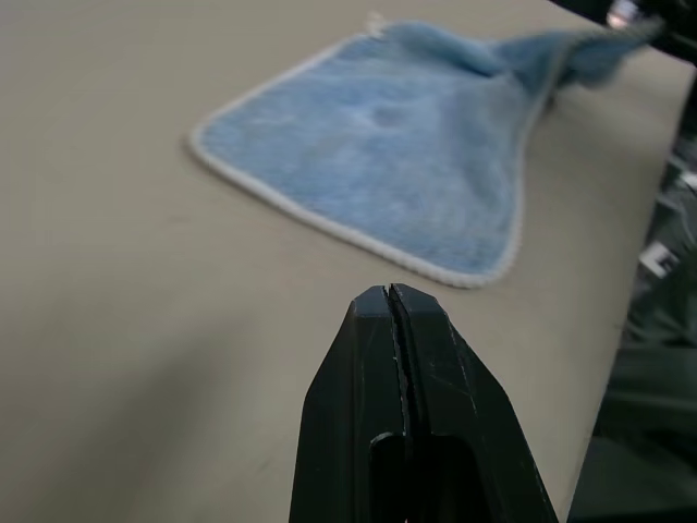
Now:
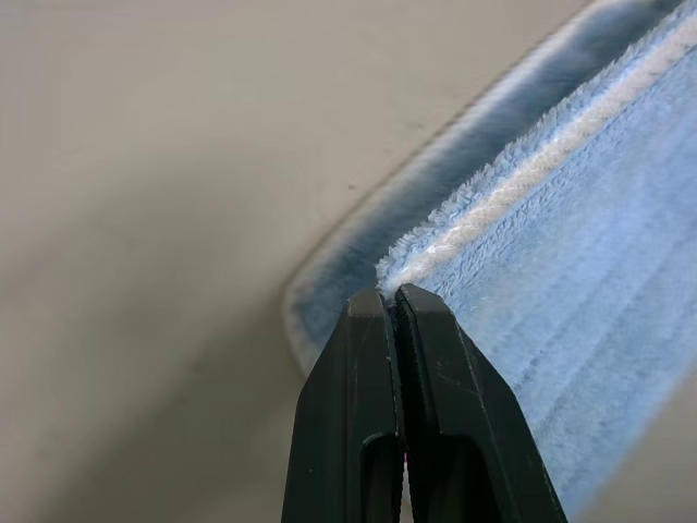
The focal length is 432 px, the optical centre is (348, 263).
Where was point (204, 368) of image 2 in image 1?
out of view
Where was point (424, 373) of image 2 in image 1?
on the gripper
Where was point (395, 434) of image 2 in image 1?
on the gripper
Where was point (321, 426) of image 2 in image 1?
on the gripper
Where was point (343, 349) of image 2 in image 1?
on the gripper
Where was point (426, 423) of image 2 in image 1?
on the gripper
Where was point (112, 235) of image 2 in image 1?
out of view
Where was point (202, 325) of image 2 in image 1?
out of view
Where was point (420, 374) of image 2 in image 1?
on the gripper
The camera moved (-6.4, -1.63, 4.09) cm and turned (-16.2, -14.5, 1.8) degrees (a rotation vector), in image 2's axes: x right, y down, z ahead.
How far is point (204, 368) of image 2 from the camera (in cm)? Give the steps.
Same point in image 1: out of view, so can't triangulate
Depth ≈ 14.2 cm
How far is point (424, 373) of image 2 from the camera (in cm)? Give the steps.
Same point in image 1: it moves with the camera, so can't triangulate
Depth ≈ 6.7 cm
